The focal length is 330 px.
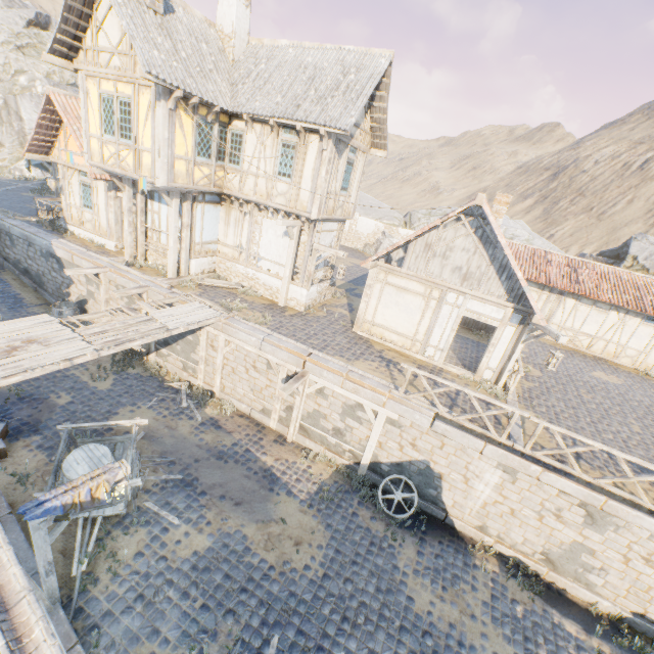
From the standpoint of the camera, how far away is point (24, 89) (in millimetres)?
35812

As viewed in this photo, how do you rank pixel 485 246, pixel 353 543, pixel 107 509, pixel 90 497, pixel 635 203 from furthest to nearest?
pixel 635 203 > pixel 485 246 > pixel 353 543 > pixel 107 509 > pixel 90 497

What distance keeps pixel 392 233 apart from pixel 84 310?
80.1ft

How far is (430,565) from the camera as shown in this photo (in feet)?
29.2

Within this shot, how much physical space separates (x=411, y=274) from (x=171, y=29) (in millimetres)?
11600

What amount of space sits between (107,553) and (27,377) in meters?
4.37

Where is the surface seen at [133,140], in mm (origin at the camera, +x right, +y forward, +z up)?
(-6690, 11297, 6443)

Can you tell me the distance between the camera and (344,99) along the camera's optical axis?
11.4m

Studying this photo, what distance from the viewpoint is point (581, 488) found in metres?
8.16

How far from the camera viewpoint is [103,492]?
5.95 metres

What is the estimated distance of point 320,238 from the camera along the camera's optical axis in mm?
14109

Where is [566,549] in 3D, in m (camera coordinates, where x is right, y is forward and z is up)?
(6.50, 8.87, -6.03)

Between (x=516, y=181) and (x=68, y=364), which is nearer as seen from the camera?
(x=68, y=364)

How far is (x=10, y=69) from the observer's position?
35.9 m

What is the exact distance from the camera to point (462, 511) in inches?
390

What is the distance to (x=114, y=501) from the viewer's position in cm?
659

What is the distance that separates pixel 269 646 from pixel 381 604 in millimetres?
2729

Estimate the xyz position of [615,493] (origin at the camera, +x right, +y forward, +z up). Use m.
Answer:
(7.10, 8.05, -4.09)

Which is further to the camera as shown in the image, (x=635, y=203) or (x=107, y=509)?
(x=635, y=203)

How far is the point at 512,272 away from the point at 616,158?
66.2m

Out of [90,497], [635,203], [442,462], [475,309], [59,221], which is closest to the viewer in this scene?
[90,497]

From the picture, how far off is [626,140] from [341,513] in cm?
8388

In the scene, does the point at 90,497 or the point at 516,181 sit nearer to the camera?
the point at 90,497
